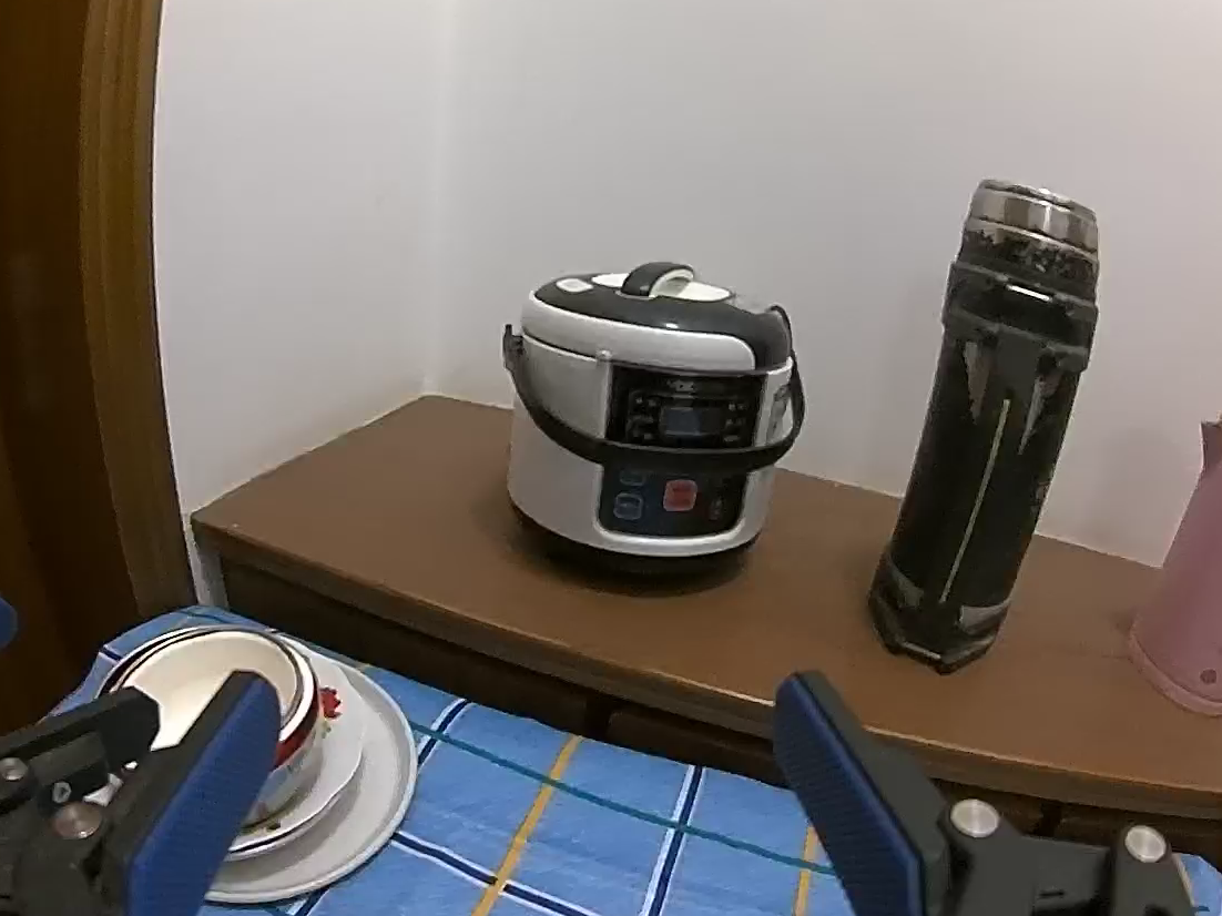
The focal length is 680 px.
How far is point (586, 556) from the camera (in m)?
0.487
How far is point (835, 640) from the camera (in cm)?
44.5
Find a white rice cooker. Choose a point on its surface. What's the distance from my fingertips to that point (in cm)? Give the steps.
Where the fingertips would meet: pixel (527, 681), depth ≈ 12.9 cm
White rice cooker: pixel (655, 384), depth ≈ 42.1 cm
Forward = object depth − fingertip depth = 42.1 − 12.9 = 29.2 cm
Right of the fingertips ≈ 8.4 cm
Down from the fingertips ≈ -10.6 cm
Straight-line distance = √(forward² + right² + down²) = √(29.2² + 8.4² + (-10.6)²) = 32.2 cm
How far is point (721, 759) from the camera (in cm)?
41.1
